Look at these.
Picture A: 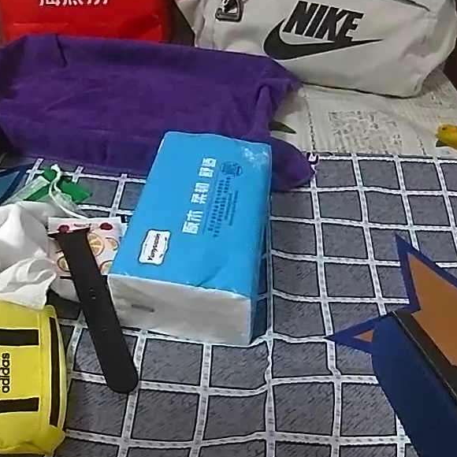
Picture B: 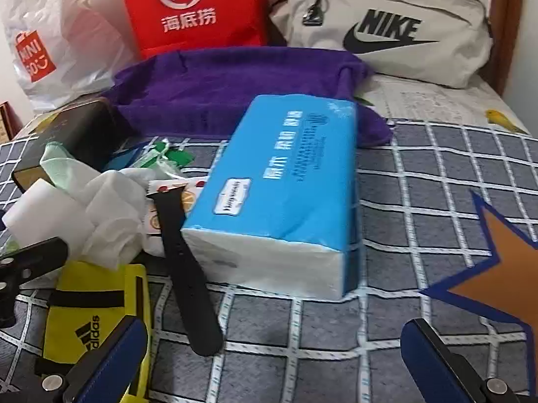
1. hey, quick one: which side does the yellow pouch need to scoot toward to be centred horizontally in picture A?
Right.
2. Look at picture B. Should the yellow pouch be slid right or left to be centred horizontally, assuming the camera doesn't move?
Right.
